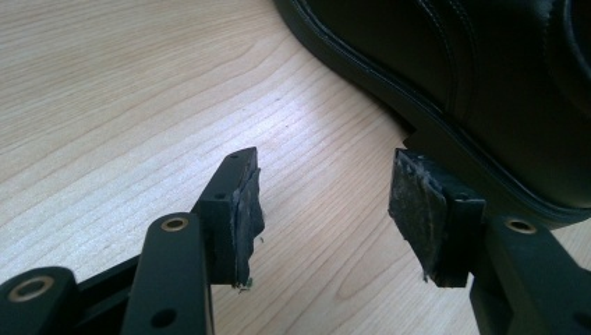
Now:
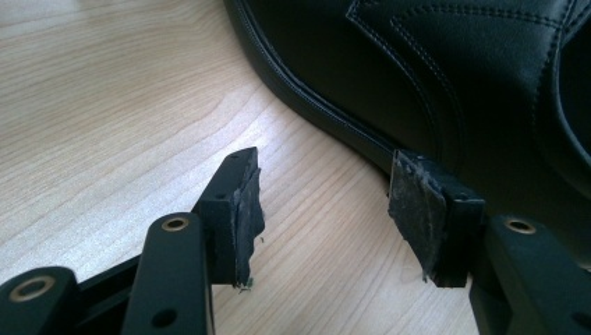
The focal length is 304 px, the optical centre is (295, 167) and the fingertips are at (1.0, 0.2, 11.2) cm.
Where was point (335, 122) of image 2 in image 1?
[358, 68]
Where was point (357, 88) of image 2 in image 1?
[380, 31]
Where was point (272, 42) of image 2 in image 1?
out of view
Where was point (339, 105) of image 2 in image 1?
[361, 50]
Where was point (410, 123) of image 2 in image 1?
[428, 62]
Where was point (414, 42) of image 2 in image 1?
out of view
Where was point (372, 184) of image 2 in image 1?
[390, 131]
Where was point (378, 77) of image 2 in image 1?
[400, 17]
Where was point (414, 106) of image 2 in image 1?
[433, 43]
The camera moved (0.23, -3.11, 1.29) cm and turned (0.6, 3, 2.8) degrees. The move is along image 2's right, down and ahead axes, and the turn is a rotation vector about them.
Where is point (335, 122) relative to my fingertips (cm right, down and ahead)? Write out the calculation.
In image 1: (358, 68)
Lens distortion: small
Without the rotation = (358, 68) rotated by (-0.6, -3, -2.8) degrees = (337, 70)
Parallax in y = 70 - 122 = -52 px
Pixels from centre = 70 - 167 = -97 px
Depth = (focal length * move down - pixels from centre * move ahead) / parallax = (304 * (-3.11) - (-97) * 1.29) / (-52) = (-945.44 - (-125.13)) / (-52) = -820.31 / (-52) = 15.8 cm
Right of the camera = (x - centre x) * depth / focal length = (335 - 295) * 15.8 / 304 = 2.1 cm
Down from the camera = (y - centre y) * depth / focal length = (122 - 167) * 15.8 / 304 = -2.3 cm
Offset = (right, down, depth) - fingertips = (2.1, -2.3, 15.8) - (1.0, 0.2, 11.2) = (1.1, -2.5, 4.6) cm
Between the fingers? no
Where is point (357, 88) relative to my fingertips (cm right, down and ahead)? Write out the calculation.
In image 1: (380, 31)
Lens distortion: small
Without the rotation = (380, 31) rotated by (-0.6, -3, -2.8) degrees = (356, 33)
Parallax in y = 33 - 88 = -55 px
Pixels from centre = 33 - 167 = -134 px
Depth = (focal length * move down - pixels from centre * move ahead) / parallax = (304 * (-3.11) - (-134) * 1.29) / (-55) = (-945.44 - (-172.86)) / (-55) = -772.58 / (-55) = 14.0 cm
Right of the camera = (x - centre x) * depth / focal length = (357 - 295) * 14.0 / 304 = 2.9 cm
Down from the camera = (y - centre y) * depth / focal length = (88 - 167) * 14.0 / 304 = -3.6 cm
Offset = (right, down, depth) - fingertips = (2.9, -3.6, 14.0) - (1.0, 0.2, 11.2) = (1.9, -3.8, 2.8) cm
Between the fingers? no
